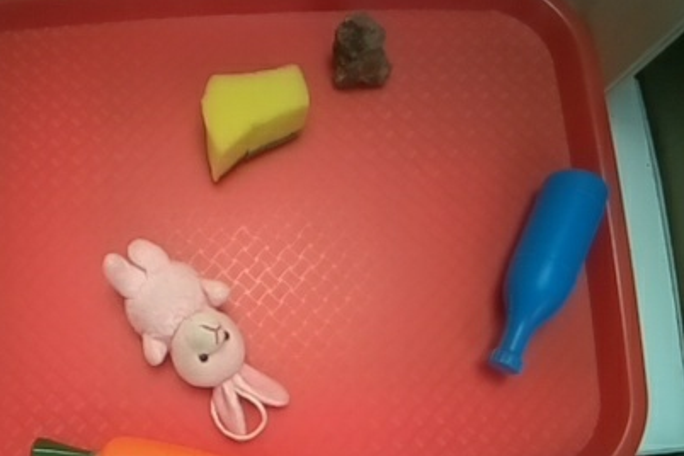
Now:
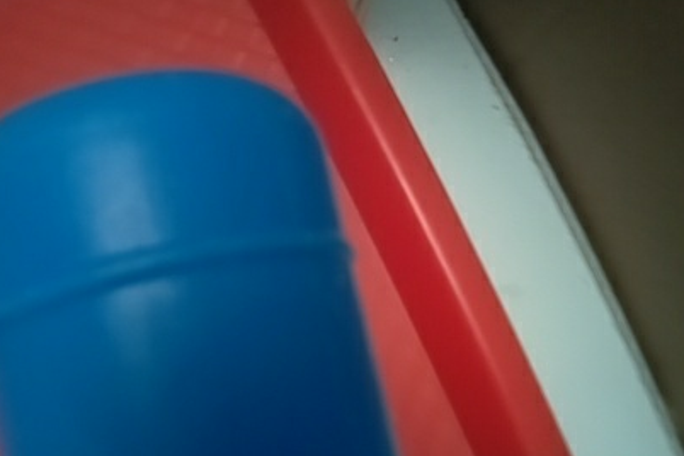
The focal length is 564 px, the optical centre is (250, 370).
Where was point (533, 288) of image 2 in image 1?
[665, 283]
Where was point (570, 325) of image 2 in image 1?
[677, 310]
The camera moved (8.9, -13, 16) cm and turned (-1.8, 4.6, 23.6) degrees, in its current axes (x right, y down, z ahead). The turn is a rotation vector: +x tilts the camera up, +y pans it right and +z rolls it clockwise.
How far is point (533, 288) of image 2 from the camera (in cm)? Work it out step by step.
Same point in image 1: (665, 283)
Lens distortion: too large to triangulate
Depth ~ 18.8 cm
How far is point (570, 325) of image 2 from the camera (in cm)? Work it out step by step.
Same point in image 1: (677, 310)
Lens distortion: too large to triangulate
Depth ~ 18.8 cm
